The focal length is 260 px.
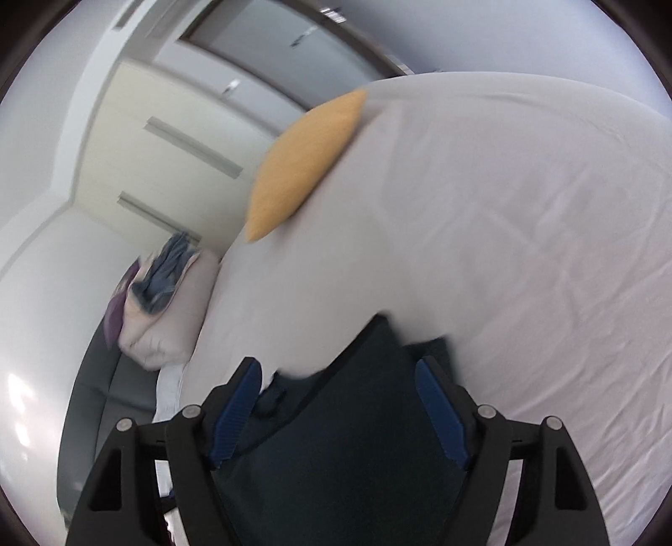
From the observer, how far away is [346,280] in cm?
32.2

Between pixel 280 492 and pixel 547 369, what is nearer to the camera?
pixel 547 369

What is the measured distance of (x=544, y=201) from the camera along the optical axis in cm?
13.8

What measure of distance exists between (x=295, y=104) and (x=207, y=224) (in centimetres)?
142.6

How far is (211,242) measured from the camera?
216.7cm

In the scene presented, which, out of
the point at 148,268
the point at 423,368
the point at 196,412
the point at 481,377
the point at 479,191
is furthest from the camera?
the point at 148,268

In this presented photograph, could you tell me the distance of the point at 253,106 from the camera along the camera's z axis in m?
1.864

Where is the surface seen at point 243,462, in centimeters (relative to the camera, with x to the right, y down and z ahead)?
(-12.4, 23.4, 28.0)

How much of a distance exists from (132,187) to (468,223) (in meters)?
2.528

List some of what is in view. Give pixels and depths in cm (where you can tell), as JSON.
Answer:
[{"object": "yellow cushion", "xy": [303, 164], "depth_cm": 51.2}, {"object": "grey sofa", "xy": [97, 390]}]

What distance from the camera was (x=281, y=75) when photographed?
7.188ft

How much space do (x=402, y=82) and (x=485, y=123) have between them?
13.76 inches

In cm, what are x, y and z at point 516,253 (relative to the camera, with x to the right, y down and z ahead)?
(13.2, -2.8, 15.2)

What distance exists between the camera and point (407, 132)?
1.122ft

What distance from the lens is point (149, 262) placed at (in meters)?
1.081

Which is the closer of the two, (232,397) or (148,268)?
(232,397)

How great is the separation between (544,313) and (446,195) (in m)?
0.159

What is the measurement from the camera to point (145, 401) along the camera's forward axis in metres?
1.123
